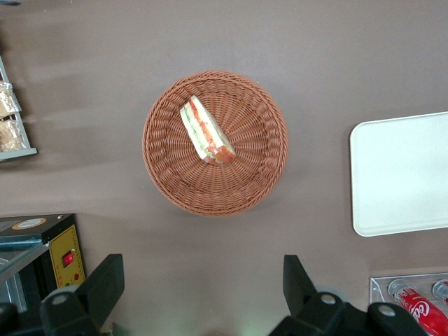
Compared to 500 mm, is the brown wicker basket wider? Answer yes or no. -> no
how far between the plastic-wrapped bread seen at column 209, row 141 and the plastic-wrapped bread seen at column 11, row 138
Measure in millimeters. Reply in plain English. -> From the plastic-wrapped bread seen at column 209, row 141 to the plastic-wrapped bread seen at column 11, row 138 it is 441 mm.
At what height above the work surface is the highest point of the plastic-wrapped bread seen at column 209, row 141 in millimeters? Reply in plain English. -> The top of the plastic-wrapped bread seen at column 209, row 141 is 127 mm above the work surface.
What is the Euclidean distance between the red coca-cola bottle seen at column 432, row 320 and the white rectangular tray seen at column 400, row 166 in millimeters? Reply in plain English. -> The real-world distance between the red coca-cola bottle seen at column 432, row 320 and the white rectangular tray seen at column 400, row 166 is approximately 329 mm.
